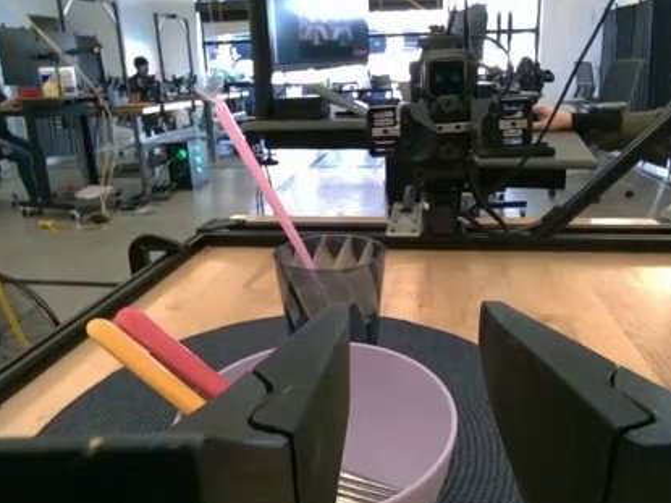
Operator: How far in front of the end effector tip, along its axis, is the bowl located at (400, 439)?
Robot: 14.8 cm
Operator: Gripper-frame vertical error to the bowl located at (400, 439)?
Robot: 16.4 cm down
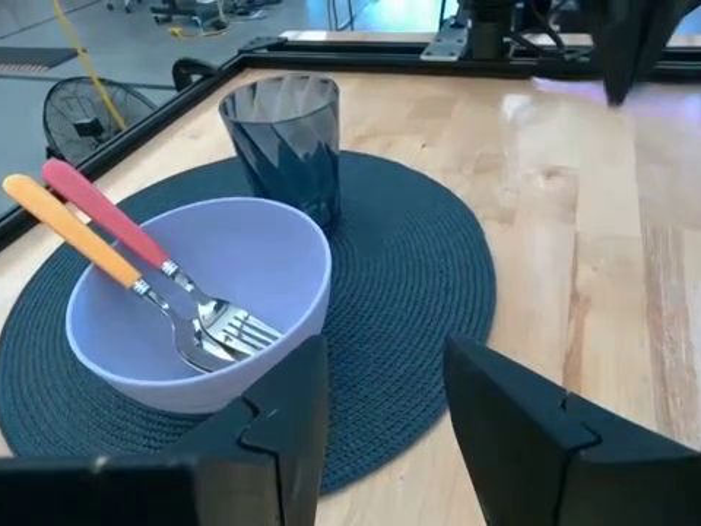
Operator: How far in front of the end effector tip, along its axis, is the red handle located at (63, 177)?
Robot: 18.9 cm
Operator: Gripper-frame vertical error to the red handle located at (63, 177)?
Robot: 1.0 cm up
